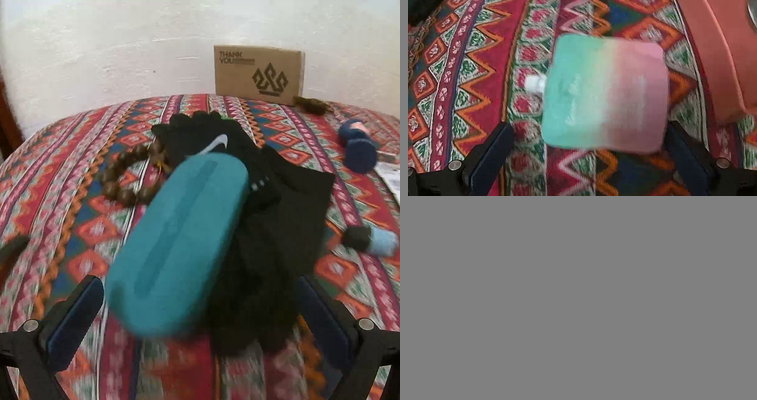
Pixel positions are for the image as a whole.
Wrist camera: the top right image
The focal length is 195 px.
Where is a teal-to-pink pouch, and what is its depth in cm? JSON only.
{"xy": [604, 93], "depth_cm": 11.1}
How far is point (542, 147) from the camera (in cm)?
11.3
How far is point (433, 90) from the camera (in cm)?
14.2
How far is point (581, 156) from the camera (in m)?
0.11
